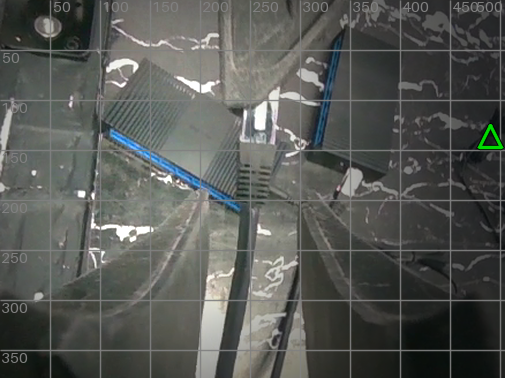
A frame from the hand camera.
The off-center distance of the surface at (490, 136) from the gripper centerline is 22.8 cm to the right.
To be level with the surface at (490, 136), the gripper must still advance 22.3 cm.
